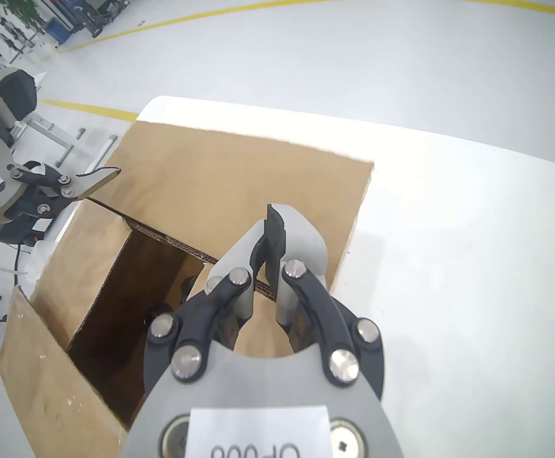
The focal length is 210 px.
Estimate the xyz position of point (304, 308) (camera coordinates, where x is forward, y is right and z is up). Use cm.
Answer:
(7.6, 1.3, -3.3)

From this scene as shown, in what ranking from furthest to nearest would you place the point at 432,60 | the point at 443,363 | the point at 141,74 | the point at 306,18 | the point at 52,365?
the point at 141,74
the point at 306,18
the point at 432,60
the point at 443,363
the point at 52,365

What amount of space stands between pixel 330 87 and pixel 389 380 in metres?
1.39

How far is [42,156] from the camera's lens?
6.680 ft

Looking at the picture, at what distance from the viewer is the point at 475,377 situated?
0.19 metres

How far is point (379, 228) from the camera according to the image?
0.891 ft

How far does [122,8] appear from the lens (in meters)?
3.23

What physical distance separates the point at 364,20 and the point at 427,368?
1960 millimetres

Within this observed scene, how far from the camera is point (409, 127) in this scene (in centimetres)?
95.0

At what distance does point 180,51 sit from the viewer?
188.5cm

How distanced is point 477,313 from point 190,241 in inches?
12.17

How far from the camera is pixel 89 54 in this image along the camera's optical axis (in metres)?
2.80

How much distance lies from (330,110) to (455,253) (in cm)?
110.7

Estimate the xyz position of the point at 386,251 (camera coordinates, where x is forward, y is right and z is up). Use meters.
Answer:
(0.259, 0.150, -0.039)

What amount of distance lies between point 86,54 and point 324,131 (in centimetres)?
453.3

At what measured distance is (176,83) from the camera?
167.7 cm

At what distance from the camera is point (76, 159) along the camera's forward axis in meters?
1.73

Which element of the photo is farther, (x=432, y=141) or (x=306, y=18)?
(x=306, y=18)

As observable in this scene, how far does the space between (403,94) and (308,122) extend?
102.4 cm

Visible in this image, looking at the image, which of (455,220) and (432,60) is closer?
(455,220)

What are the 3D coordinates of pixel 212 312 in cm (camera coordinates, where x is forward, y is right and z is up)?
(7.1, -2.0, -3.2)

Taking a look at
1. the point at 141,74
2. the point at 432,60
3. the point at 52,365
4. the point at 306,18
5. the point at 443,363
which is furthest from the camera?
the point at 141,74

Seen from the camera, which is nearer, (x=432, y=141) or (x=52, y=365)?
(x=52, y=365)
